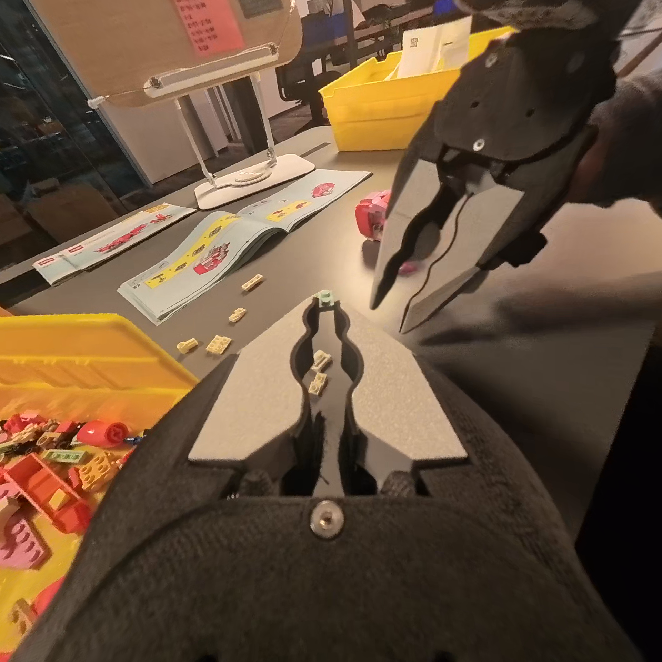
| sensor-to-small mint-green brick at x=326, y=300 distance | 14.4 cm. |
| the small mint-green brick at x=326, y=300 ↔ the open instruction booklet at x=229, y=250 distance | 24.4 cm. |
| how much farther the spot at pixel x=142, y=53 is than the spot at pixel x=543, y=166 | 24.6 cm. |
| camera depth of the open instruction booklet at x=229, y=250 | 33.9 cm. |
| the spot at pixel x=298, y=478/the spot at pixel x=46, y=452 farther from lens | The spot at pixel x=46, y=452. |
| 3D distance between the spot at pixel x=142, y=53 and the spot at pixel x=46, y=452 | 50.5 cm. |
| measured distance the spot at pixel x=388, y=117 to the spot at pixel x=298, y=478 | 55.0 cm. |
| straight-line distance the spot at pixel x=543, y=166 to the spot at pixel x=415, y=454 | 15.5 cm. |
